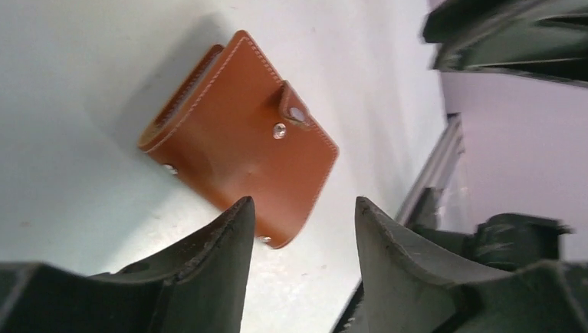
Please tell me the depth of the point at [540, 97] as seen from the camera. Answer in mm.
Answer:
I'd say 501 millimeters.
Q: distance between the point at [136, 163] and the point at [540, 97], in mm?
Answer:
Roughly 591 millimeters.
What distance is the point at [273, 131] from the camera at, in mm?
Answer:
I'd say 184 millimeters.
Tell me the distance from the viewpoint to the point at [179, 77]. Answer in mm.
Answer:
Roughly 164 millimeters.
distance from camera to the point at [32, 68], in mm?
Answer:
Looks like 120 millimeters.
